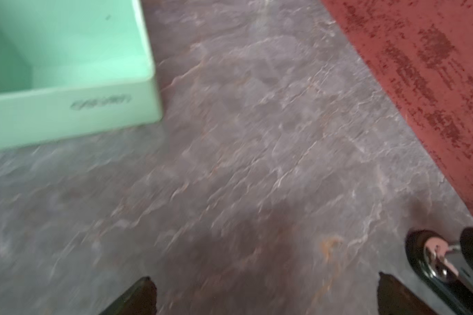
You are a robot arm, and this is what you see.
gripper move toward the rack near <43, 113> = 0.13 meters to the left, 0.05 meters up, 0.07 meters forward
